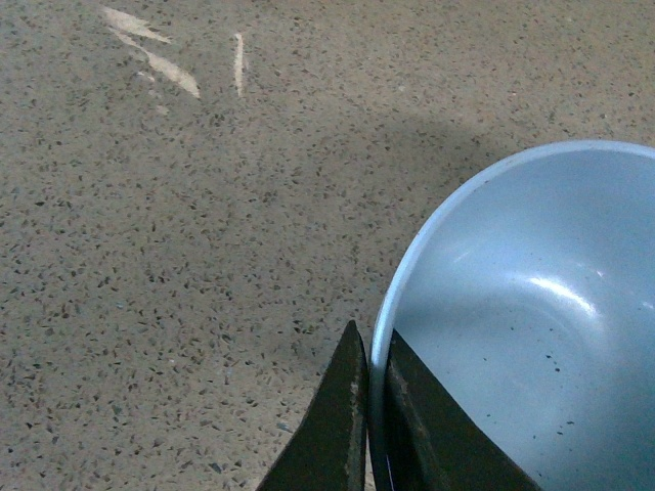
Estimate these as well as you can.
Distance (the point at x=625, y=415, the blue bowl @ x=522, y=326):
0.042 metres
the blue bowl @ x=522, y=326 distance to camera:
0.135 metres
farther item, the point at x=212, y=187 vs the point at x=217, y=405:
the point at x=212, y=187
real distance the point at x=500, y=319 to the point at x=222, y=36:
0.182 metres
closest between the point at x=489, y=365 and the point at x=158, y=50:
the point at x=489, y=365
